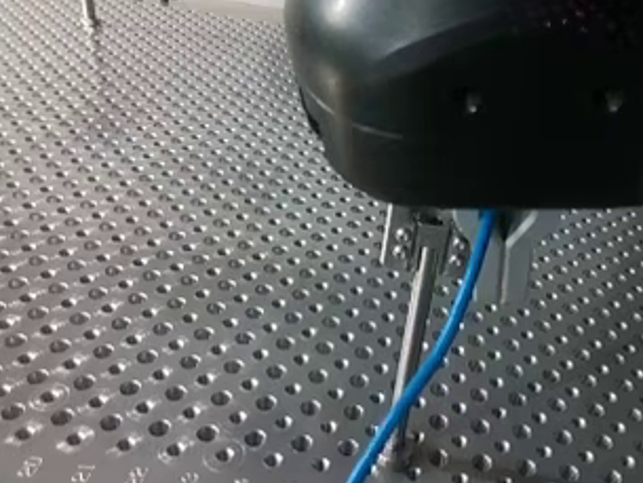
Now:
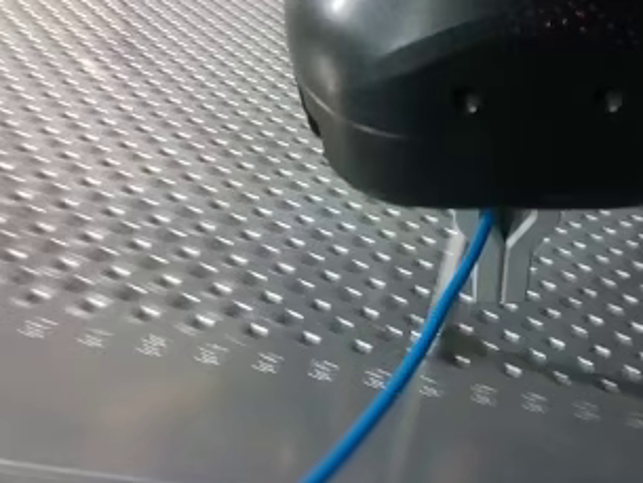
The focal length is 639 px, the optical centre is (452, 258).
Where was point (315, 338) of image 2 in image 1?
[281, 459]
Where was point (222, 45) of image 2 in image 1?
[197, 132]
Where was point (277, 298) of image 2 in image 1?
[246, 416]
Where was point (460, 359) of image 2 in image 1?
[414, 470]
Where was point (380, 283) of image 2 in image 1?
[342, 392]
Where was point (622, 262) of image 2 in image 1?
[570, 351]
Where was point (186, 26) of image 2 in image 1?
[162, 112]
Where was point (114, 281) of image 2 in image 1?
[97, 411]
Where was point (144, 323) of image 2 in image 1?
[124, 454]
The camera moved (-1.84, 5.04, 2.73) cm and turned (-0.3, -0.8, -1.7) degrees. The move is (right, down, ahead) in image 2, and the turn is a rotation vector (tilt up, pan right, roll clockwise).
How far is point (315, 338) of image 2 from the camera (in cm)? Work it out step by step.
In image 1: (281, 459)
Lens distortion: small
Corrected for the turn = (281, 459) rotated by (0.3, 0.8, 1.7) degrees = (285, 450)
Parallax in y = 450 − 338 = 112 px
Pixels from centre = 450 − 258 = 192 px
Depth = (focal length × move down − pixels from centre × move ahead) ÷ parallax = (639 × 5.04 − 192 × 2.73) ÷ 112 = (3220.56 − 524.16) ÷ 112 = 2696.4 ÷ 112 = 24.1 cm
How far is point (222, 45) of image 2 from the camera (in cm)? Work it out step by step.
In image 1: (197, 132)
Lens distortion: small
Corrected for the turn = (197, 132) rotated by (0.3, 0.8, 1.7) degrees = (211, 122)
Parallax in y = 122 − 45 = 77 px
Pixels from centre = 122 − 258 = -136 px
Depth = (focal length × move down − pixels from centre × move ahead) ÷ parallax = (639 × 5.04 − (-136) × 2.73) ÷ 77 = (3220.56 − (-371.28)) ÷ 77 = 3591.84 ÷ 77 = 46.6 cm
